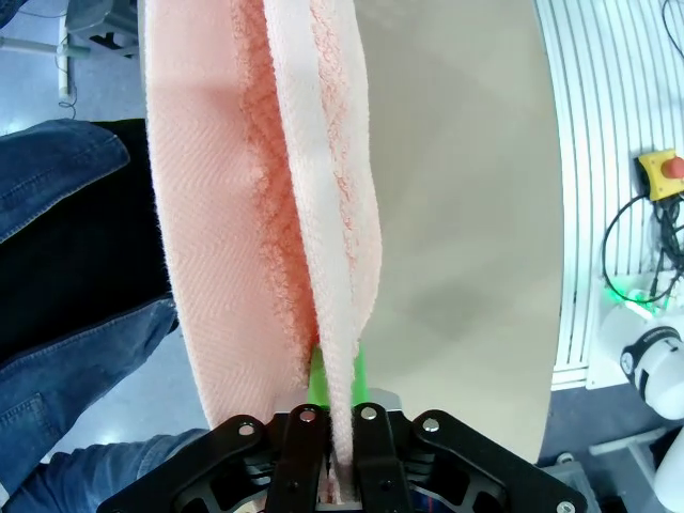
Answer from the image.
[request] what depth is the surface at (539, 292) at
[reply] The surface at (539, 292) sits about 0.506 m away.
[request] The surface at (586, 357) — depth?
[reply] It's about 0.661 m away.
[request] Which of the surface at (613, 233) and the surface at (597, 401) is at the greater distance from the camera?
[reply] The farther one is the surface at (597, 401).
[request] Please tell me the depth of the surface at (486, 408) as seen from the camera.
[reply] Approximately 0.569 m.
[request] Work out how far the surface at (36, 61) is from the camera's viewpoint.
[reply] Somewhere near 1.436 m.
[request] Estimate depth: the surface at (555, 321).
[reply] That's 0.512 m.
